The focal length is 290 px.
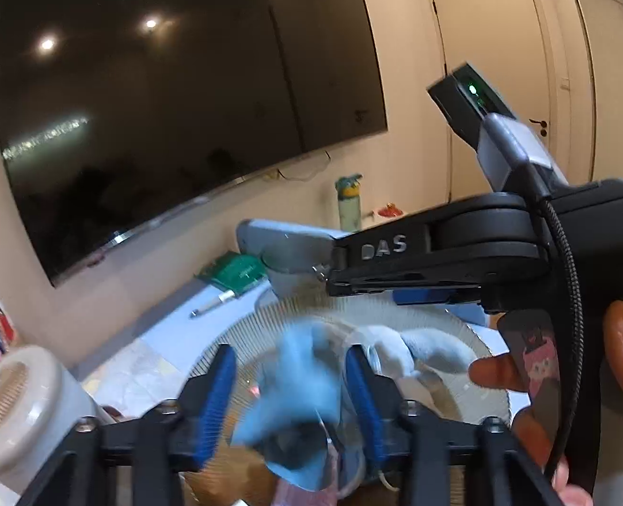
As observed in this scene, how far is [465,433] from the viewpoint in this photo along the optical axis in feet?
0.225

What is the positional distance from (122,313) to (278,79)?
0.490 metres

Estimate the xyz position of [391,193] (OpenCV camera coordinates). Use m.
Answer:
(0.332, -0.250, 1.166)

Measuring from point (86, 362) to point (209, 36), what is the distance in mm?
537

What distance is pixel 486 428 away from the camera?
66 mm

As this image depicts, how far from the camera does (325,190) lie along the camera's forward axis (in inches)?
31.81

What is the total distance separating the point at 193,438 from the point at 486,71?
2393 mm

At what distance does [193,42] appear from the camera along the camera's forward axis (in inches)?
12.45

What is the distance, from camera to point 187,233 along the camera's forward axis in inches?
19.14

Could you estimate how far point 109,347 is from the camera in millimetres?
357

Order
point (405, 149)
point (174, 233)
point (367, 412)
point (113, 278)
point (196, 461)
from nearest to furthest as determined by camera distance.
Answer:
1. point (196, 461)
2. point (367, 412)
3. point (113, 278)
4. point (174, 233)
5. point (405, 149)

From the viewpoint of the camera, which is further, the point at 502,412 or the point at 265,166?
the point at 265,166

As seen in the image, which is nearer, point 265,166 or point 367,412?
point 367,412

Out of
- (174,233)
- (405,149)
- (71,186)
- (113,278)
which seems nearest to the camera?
(71,186)

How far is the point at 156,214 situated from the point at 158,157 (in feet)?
0.246

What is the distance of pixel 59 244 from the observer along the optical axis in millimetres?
236

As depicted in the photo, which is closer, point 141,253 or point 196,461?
point 196,461

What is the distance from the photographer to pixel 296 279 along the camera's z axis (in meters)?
0.348

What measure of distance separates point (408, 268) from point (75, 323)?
18.27 inches

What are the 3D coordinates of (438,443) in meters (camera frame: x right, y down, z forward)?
(0.035, 0.049, 0.060)

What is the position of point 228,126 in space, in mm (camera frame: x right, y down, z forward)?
(-123, -197, 406)

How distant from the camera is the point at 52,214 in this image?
22.4cm

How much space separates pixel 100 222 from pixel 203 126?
0.196 meters
